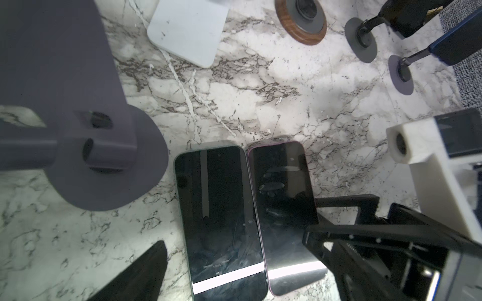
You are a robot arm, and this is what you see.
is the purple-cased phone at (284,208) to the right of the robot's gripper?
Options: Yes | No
Yes
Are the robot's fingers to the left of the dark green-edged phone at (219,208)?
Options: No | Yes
No
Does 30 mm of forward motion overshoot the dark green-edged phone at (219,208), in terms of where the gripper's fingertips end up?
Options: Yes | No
No
